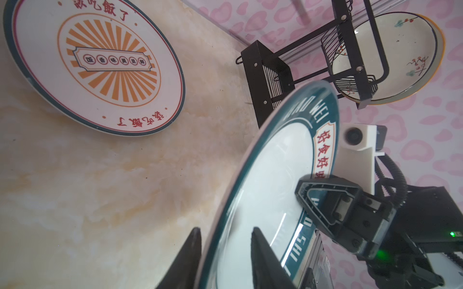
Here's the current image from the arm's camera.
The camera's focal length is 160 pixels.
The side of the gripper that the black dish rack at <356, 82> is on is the right.
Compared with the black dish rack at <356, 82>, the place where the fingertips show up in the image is lower.
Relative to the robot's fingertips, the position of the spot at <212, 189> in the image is higher.
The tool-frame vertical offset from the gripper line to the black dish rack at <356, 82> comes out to 0.049m up.
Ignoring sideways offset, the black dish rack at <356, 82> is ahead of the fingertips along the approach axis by 0.252m.
